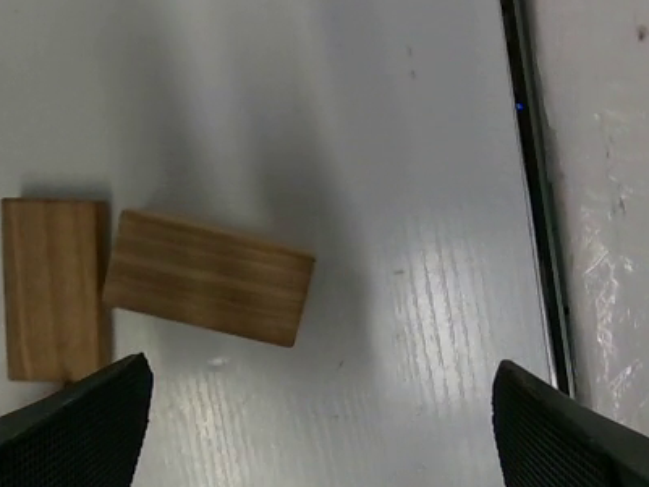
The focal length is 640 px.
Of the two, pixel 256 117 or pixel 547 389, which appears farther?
pixel 256 117

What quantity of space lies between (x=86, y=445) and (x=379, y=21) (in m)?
0.165

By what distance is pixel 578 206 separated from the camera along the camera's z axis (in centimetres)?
22.3

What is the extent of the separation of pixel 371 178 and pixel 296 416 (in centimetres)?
8.9

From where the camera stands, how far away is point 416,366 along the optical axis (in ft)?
0.746

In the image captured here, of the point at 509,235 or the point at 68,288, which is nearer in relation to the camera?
the point at 68,288

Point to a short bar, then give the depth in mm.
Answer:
(55, 290), 204 mm

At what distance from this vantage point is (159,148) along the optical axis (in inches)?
8.55

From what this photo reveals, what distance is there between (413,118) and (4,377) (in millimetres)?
168

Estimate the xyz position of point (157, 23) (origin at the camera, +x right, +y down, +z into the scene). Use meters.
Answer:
(-0.054, -0.072, 0.215)

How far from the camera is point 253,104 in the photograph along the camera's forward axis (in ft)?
0.716

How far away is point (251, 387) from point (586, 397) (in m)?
0.124

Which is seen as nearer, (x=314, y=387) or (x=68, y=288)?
(x=68, y=288)

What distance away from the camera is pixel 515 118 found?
224 millimetres

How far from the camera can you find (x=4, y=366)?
21.8 centimetres

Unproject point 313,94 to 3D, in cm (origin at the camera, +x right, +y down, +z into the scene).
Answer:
(-0.4, -5.0, 21.9)

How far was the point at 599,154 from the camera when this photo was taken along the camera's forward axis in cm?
22.2

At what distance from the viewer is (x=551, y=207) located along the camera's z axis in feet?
0.738
